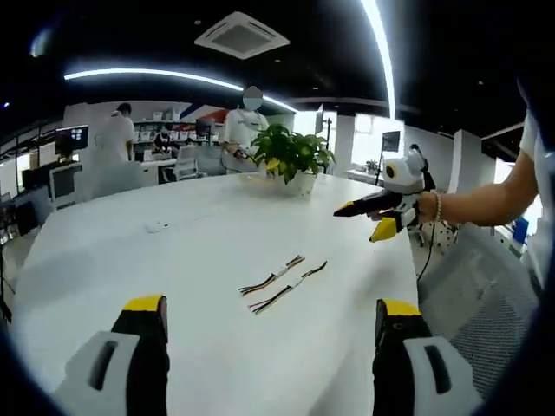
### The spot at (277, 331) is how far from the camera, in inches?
approximately 7.7 in

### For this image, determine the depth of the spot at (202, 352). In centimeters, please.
approximately 15.1 cm

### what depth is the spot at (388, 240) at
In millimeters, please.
approximately 466 mm

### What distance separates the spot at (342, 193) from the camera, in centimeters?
approximately 101.8 cm

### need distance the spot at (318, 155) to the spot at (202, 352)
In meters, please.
approximately 0.812 m

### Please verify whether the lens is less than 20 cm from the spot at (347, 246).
nope

